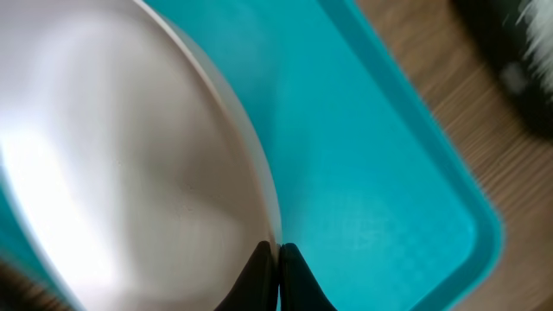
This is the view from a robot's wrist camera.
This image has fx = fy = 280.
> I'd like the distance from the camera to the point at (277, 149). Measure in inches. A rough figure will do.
~9 in
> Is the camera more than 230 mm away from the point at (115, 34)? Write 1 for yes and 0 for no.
0
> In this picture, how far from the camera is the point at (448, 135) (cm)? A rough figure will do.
~25 cm
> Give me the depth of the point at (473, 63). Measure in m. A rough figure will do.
~0.24 m
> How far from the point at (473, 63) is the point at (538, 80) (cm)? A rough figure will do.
~5 cm
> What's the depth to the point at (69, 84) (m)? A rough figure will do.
~0.14 m
